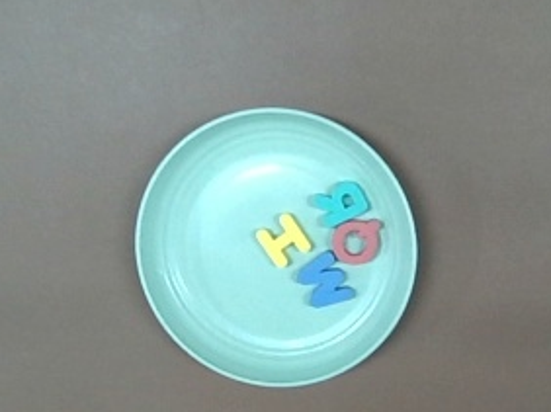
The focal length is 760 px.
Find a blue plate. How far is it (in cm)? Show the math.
Pixel: (268, 323)
Endpoints: (135, 247), (415, 247)
Apparent size = 415 − 135 = 280 px
Real size ≈ 19.8 cm
Distance = focal length × real size / apparent size = 760 × 19.8 / 280 = 53.7 cm
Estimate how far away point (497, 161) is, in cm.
53.7
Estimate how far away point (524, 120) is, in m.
0.528
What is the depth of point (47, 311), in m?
0.580
